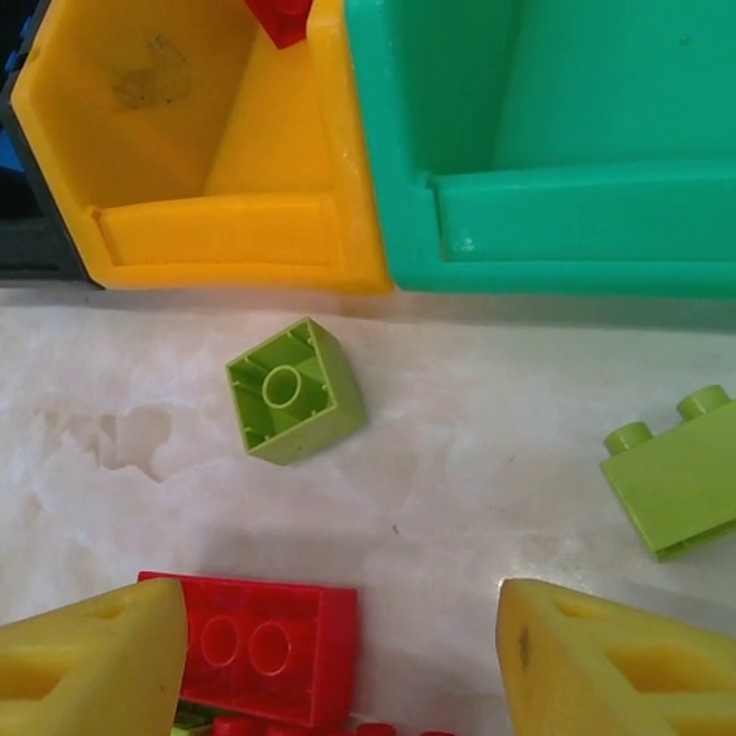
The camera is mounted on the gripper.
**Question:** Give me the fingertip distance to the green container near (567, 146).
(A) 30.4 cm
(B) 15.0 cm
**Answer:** (B)

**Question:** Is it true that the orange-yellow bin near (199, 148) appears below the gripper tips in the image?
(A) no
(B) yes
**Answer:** (A)

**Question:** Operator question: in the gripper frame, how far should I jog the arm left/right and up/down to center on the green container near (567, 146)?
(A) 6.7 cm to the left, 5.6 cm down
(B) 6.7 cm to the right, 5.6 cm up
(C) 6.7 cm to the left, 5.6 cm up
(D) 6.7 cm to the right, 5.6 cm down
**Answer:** (B)

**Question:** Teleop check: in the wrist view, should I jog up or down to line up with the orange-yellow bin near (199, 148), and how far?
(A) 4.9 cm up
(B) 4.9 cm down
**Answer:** (A)

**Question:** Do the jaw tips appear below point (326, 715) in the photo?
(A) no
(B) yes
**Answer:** (A)

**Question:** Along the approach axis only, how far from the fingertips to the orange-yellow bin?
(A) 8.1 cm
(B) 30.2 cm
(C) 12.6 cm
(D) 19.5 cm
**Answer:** (D)

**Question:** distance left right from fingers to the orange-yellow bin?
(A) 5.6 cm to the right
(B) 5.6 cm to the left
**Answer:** (B)

